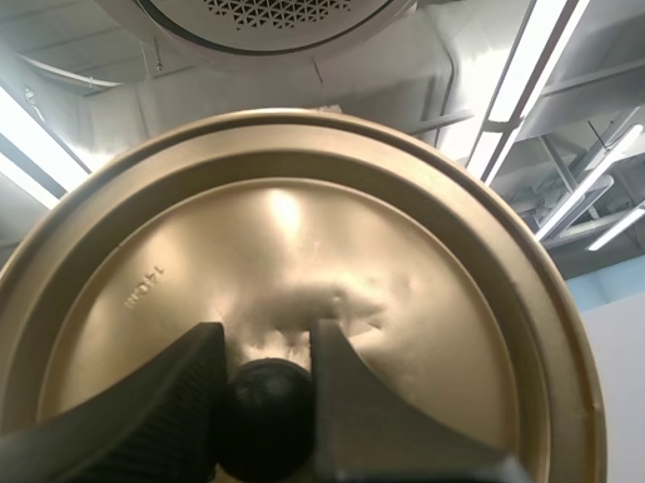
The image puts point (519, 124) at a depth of 2.29 m.
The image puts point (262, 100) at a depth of 2.01 m.
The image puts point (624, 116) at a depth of 3.43 m.
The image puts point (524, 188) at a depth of 4.77 m.
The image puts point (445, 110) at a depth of 2.33 m.
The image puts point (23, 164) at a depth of 1.61 m.
